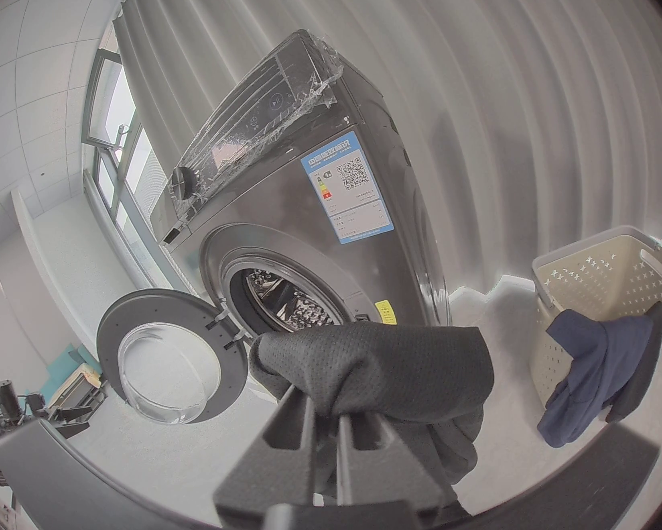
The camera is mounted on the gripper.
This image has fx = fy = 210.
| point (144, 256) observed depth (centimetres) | 232.7 |
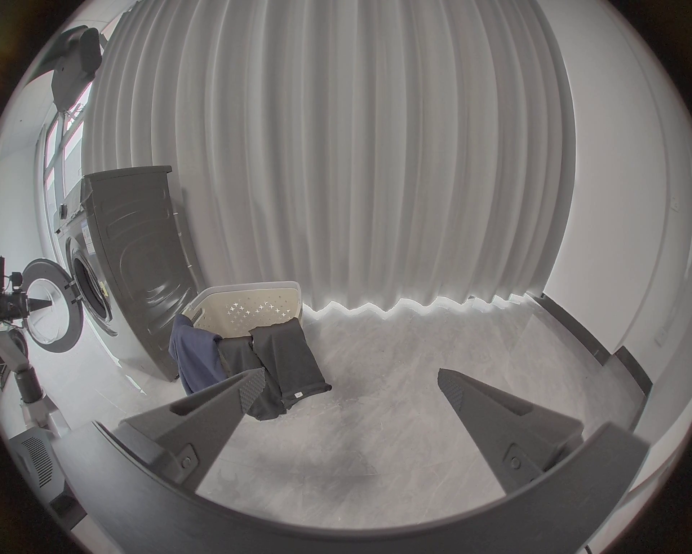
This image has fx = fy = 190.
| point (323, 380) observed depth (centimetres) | 49.6 |
